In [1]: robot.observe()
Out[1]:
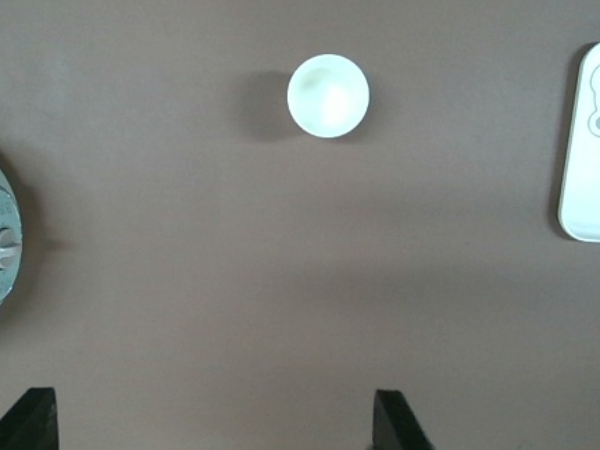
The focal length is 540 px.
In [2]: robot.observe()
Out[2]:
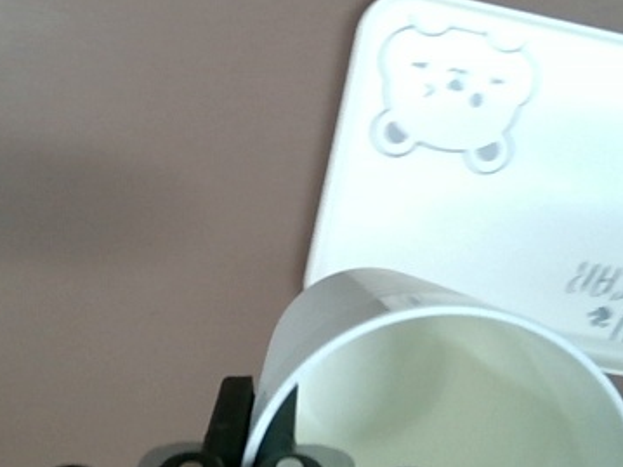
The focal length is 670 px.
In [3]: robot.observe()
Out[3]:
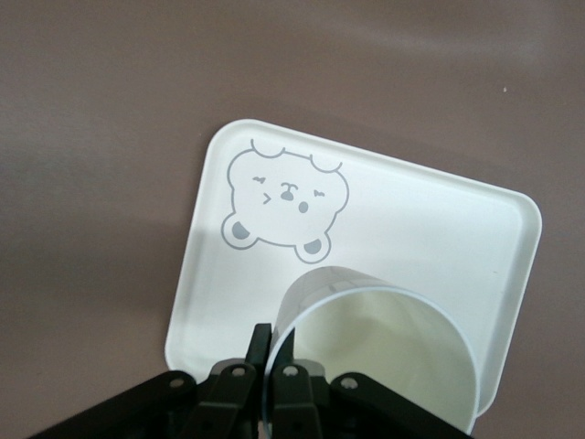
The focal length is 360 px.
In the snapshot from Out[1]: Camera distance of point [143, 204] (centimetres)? 58.5 cm
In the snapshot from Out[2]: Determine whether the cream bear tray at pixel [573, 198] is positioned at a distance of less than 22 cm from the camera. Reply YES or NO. NO
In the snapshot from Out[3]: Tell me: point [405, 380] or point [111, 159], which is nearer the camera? point [405, 380]
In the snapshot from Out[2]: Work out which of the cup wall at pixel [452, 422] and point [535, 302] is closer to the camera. the cup wall at pixel [452, 422]
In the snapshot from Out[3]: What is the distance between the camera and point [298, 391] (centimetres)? 10.7 cm
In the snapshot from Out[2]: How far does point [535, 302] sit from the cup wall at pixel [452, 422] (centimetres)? 28.3 cm
